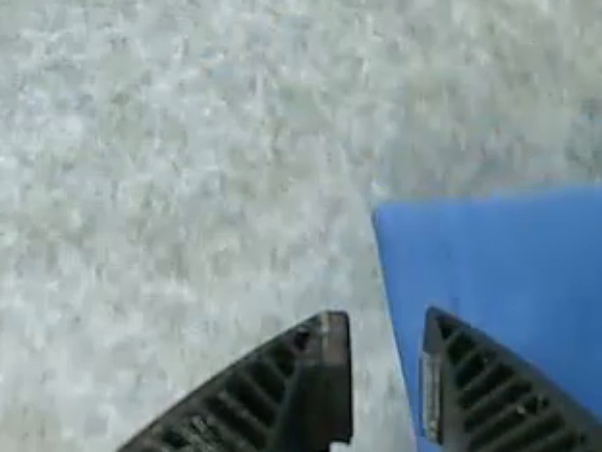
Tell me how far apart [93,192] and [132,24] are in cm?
3.1

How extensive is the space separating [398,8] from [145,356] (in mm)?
79

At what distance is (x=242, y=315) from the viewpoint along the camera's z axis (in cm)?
16.3

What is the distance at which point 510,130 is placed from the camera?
0.161m

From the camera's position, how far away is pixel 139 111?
0.161 metres

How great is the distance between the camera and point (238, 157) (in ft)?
0.531

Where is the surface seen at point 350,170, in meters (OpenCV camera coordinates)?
(0.009, -0.010, 0.162)

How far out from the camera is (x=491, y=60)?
0.526 ft

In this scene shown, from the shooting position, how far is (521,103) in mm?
161

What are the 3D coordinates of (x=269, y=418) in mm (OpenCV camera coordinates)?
(-4, 23, 108)

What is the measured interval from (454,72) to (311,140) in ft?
0.097

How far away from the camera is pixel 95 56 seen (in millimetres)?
161

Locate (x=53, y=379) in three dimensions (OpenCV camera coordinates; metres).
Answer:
(-0.044, 0.027, 0.164)

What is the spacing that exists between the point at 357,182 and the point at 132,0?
5.2 centimetres

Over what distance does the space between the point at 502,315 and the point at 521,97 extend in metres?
0.042

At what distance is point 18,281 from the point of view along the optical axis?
0.163 metres

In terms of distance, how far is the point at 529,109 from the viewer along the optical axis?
16.1 cm
